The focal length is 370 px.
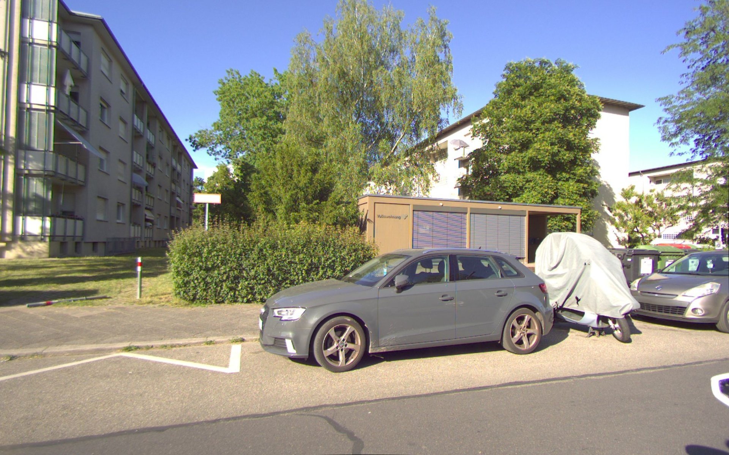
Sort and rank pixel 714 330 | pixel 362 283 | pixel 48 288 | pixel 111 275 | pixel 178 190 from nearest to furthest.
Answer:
pixel 362 283 < pixel 714 330 < pixel 48 288 < pixel 111 275 < pixel 178 190

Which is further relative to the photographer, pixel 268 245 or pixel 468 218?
pixel 468 218

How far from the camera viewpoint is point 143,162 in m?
30.3

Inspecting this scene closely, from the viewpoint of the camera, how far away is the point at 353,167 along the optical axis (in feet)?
64.0

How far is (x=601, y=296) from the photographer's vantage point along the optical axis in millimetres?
6037

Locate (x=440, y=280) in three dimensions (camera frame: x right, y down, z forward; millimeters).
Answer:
(956, 627, 4879)

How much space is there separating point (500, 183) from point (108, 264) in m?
21.6

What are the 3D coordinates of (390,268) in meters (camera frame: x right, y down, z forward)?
(0.29, 0.47, 4.72)

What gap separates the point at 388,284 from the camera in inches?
182

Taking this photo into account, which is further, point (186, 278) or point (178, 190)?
point (178, 190)

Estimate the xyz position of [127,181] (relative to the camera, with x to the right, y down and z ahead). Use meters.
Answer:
(-16.76, -3.29, 26.09)

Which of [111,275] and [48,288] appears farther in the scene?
[111,275]

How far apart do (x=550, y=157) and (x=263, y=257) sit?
20.7m

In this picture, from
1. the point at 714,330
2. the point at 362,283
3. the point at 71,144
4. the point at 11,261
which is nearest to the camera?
the point at 362,283

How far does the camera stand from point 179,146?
4652cm

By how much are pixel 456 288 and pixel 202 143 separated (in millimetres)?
37821

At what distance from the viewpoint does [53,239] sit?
16.2 metres

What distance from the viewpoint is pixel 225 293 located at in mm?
8414

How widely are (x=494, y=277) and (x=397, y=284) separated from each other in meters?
1.48

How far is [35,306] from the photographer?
23.9ft

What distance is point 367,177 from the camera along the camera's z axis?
75.9 feet

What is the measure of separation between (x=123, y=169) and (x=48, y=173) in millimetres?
9822

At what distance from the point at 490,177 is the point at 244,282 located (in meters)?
19.9
